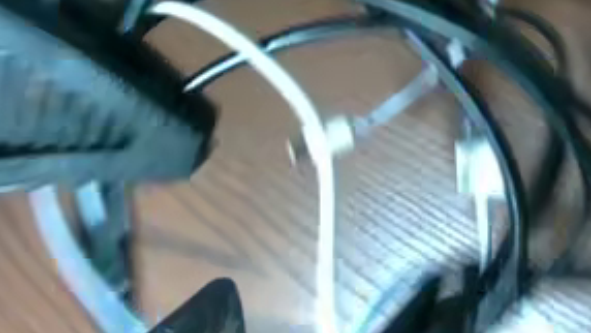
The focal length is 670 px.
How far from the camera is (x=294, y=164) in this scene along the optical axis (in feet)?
1.020

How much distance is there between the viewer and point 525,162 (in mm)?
248

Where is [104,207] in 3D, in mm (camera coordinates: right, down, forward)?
(-45, 9, 174)

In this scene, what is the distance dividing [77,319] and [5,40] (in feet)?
0.909

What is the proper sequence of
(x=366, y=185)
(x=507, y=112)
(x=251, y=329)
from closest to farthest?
(x=507, y=112)
(x=366, y=185)
(x=251, y=329)

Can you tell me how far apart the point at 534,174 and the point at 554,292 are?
45 millimetres

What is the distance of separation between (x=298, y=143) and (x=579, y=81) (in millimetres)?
129

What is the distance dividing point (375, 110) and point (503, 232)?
0.075m

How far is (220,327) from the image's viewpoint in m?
0.090

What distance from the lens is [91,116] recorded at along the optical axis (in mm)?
160

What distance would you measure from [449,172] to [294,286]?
0.302 ft

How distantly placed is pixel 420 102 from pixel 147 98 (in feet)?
0.454

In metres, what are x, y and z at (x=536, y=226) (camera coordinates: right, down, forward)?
(0.091, 0.023, 0.247)

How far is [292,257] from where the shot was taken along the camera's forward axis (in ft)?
1.028

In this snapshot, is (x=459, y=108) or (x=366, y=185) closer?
(x=459, y=108)

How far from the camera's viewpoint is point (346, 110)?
294mm

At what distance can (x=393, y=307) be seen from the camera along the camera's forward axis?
11.18 inches

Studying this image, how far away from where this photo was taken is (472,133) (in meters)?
0.259

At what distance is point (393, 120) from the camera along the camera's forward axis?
0.921 feet

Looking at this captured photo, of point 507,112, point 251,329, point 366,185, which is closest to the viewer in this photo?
point 507,112

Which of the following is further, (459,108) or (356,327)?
(356,327)

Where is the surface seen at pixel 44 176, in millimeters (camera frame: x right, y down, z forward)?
(-56, 2, 166)

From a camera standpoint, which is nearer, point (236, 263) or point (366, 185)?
point (366, 185)
